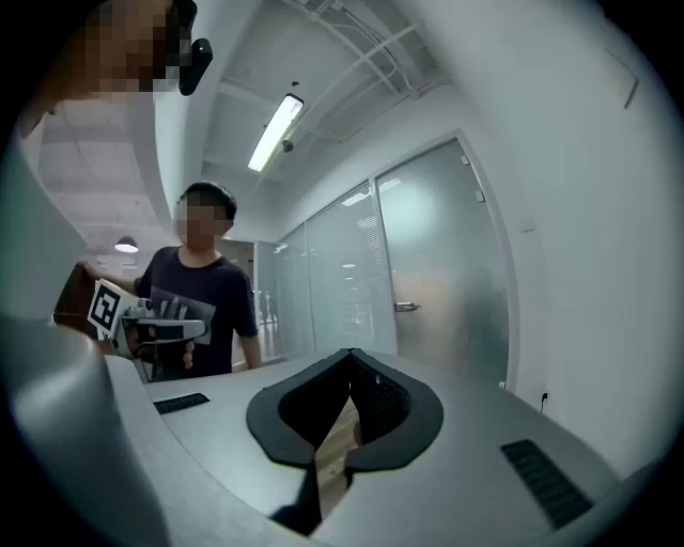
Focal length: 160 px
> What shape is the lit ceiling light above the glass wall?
It is a long, narrow rectangle.
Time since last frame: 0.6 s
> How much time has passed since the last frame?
0.6 s
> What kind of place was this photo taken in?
An indoor office-like space
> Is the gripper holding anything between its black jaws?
No, nothing
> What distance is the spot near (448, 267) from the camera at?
Roughly 102cm.
